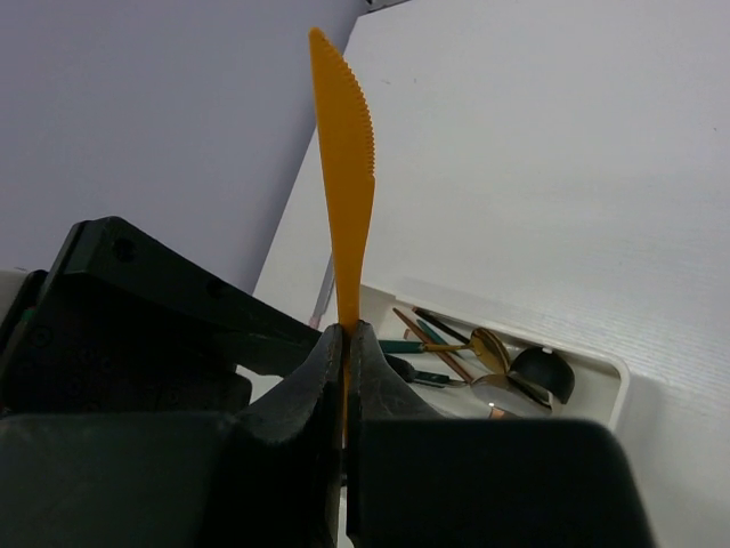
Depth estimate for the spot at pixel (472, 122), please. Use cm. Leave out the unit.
49.4

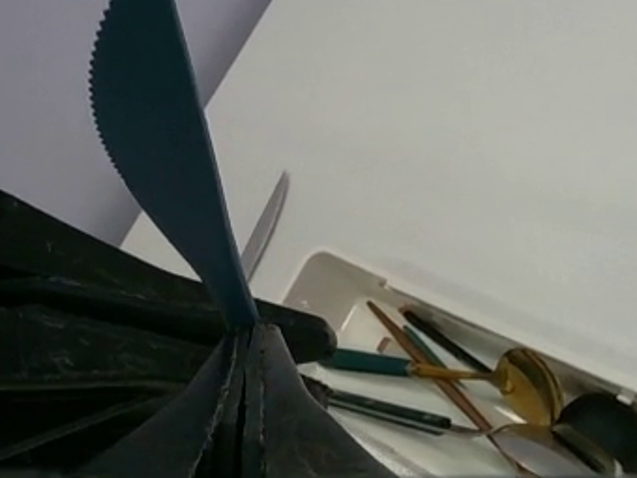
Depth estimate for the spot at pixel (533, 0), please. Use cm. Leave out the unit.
54.9

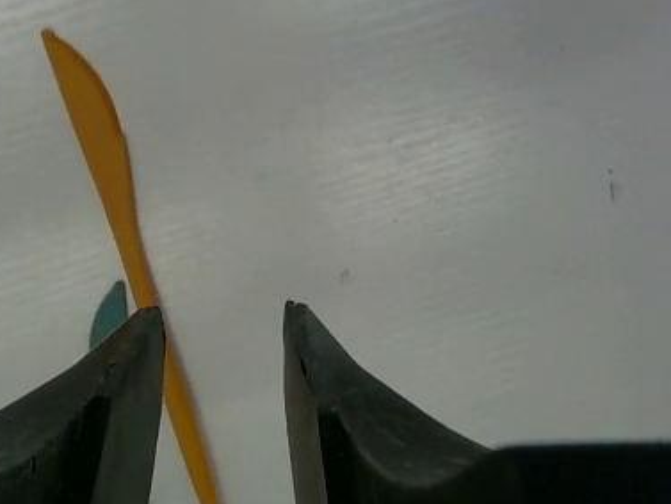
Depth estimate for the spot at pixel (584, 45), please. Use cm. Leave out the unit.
21.9

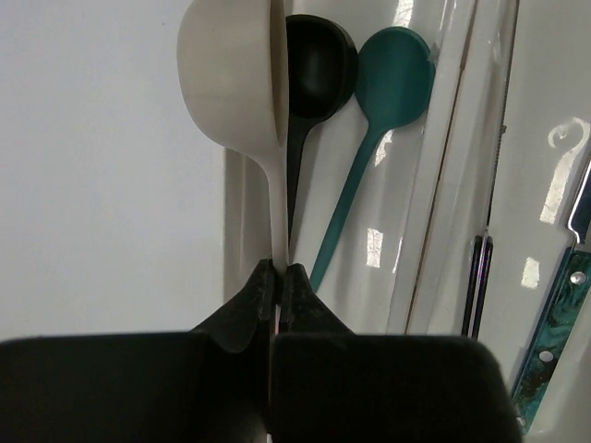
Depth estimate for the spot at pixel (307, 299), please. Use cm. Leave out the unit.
9.9

